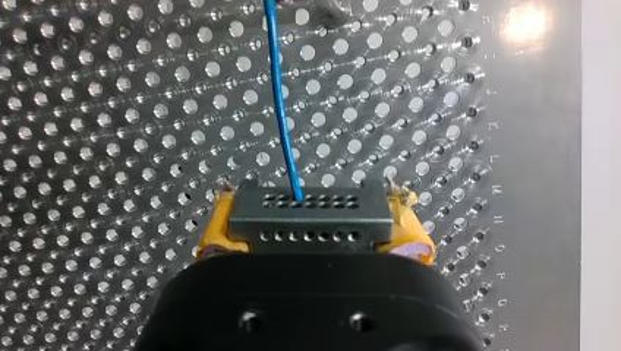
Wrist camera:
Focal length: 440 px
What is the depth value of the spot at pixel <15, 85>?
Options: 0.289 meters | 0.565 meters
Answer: 0.289 meters
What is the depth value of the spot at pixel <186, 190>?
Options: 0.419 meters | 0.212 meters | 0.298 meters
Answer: 0.298 meters
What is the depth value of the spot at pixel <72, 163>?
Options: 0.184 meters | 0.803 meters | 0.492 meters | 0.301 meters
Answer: 0.301 meters
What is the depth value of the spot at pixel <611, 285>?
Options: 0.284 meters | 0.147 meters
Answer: 0.284 meters
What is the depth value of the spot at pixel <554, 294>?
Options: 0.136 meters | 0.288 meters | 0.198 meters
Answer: 0.288 meters
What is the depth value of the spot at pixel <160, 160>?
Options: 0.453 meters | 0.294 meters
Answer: 0.294 meters
